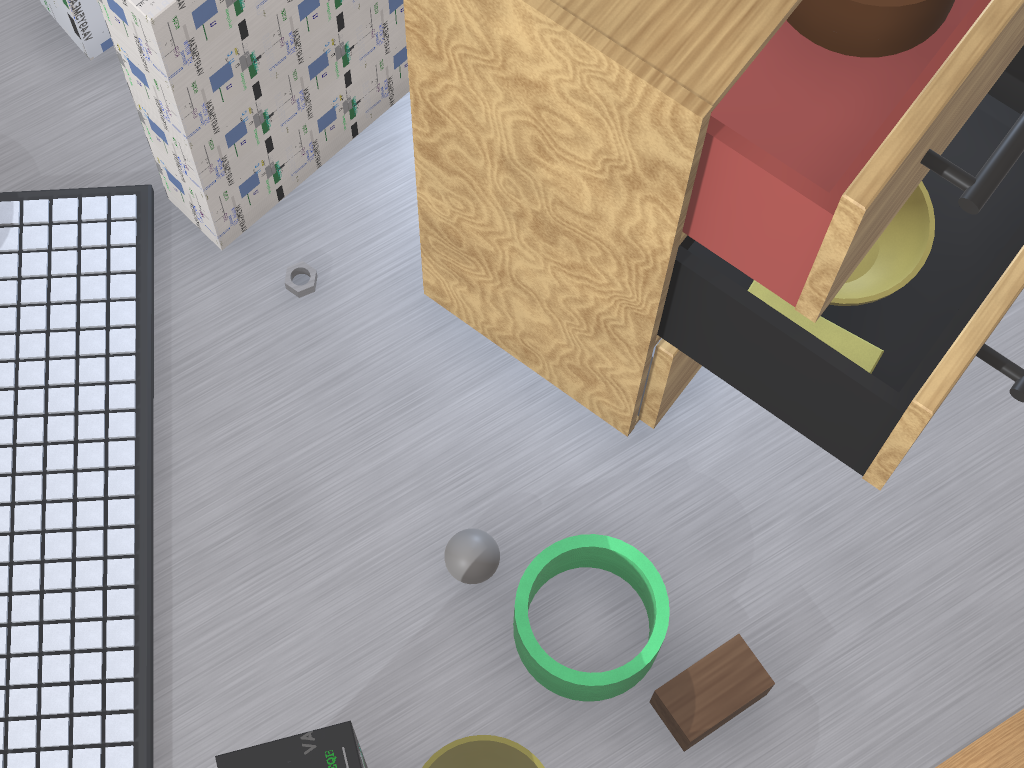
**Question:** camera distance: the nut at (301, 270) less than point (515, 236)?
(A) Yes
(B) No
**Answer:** (B) No

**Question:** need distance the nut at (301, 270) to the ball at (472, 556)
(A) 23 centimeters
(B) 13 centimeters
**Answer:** (A) 23 centimeters

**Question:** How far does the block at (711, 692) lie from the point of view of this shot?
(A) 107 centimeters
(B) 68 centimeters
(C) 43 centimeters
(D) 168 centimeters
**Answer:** (A) 107 centimeters

